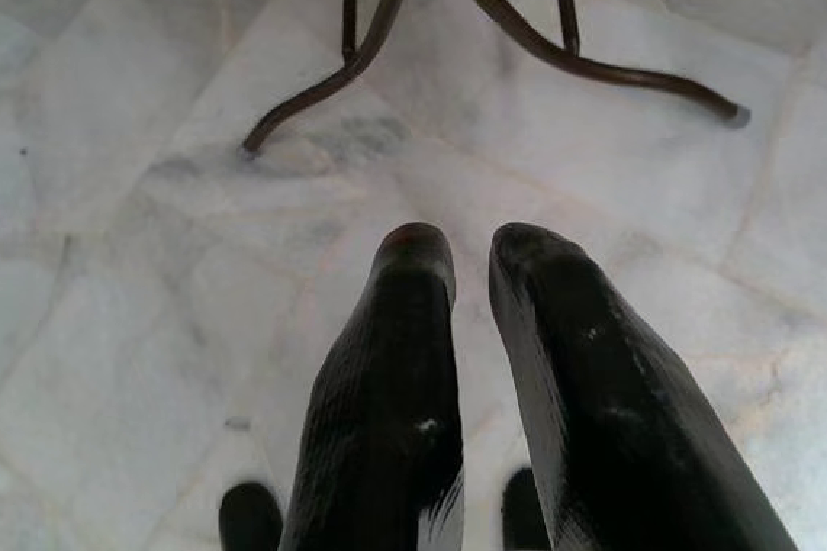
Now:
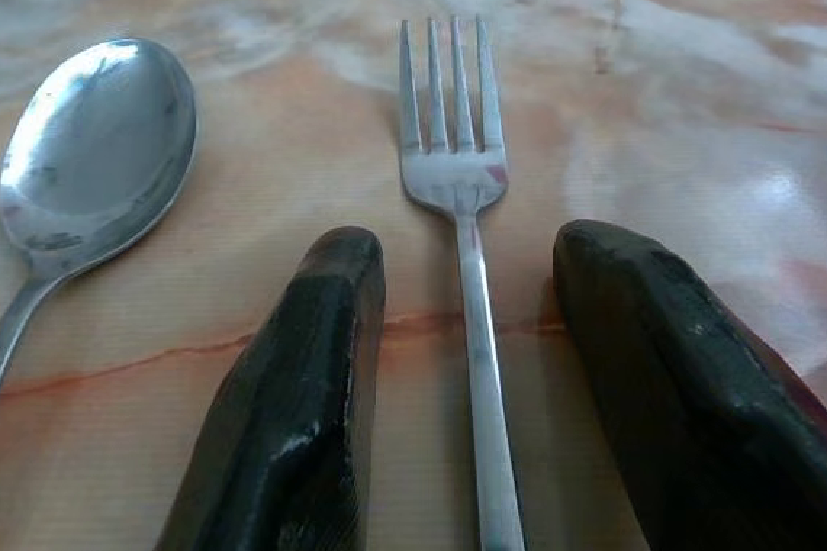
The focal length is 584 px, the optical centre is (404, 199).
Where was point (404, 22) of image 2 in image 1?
out of view
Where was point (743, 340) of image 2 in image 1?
on the gripper
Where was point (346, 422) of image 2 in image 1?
on the gripper
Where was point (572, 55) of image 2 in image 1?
out of view
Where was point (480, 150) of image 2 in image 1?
out of view
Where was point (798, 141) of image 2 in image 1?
out of view
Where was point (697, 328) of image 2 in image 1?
on the gripper
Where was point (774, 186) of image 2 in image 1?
out of view
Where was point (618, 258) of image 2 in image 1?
on the gripper
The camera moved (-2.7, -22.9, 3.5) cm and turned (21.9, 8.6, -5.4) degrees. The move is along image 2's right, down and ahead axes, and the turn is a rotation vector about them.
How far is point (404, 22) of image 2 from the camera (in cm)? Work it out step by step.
Match in image 1: out of view, so can't triangulate
Depth by eye ≈ 16.3 cm
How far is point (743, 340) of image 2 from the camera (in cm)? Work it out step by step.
Match in image 1: it moves with the camera, so can't triangulate
Depth by eye ≈ 6.4 cm
